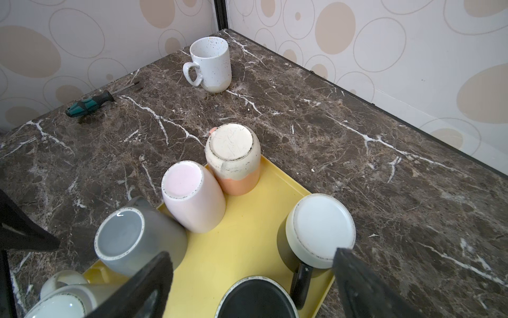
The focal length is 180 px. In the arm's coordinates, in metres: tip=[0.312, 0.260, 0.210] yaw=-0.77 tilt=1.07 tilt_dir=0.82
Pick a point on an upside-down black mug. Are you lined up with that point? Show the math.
Upside-down black mug: pixel (255, 299)
Spot straight below the gripper: (253, 273)
Gap right in the picture ~ 0.003 m
Gap up in the picture ~ -0.020 m
Picture right, in the arm's axes = (cos(yaw), sin(yaw)) = (cos(-0.77), sin(-0.77)) = (0.718, -0.696)
Picture up, in the arm's axes = (-sin(yaw), cos(yaw)) = (0.696, 0.718)
Move = gap right * picture right + gap up * picture up = 0.003 * (0.718, -0.696) + (-0.020) * (0.696, 0.718) = (-0.012, -0.016) m
Target = tip + move = (0.312, 0.260) + (-0.012, -0.016) = (0.300, 0.244) m
Length of the move = sqrt((-0.012)**2 + (-0.016)**2) = 0.02000 m
Lined up (within 0.02 m)? 0.02000 >= 0.02, so no
